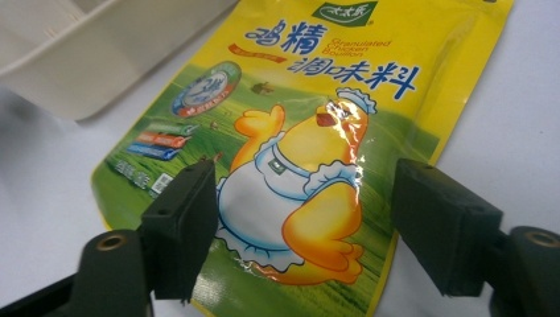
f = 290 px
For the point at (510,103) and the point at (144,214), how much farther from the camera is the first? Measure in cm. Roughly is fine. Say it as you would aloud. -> Six centimetres.
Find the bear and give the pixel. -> No bear visible.
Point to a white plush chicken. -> Not in the image.
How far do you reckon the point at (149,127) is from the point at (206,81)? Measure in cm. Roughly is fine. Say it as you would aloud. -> Four centimetres.
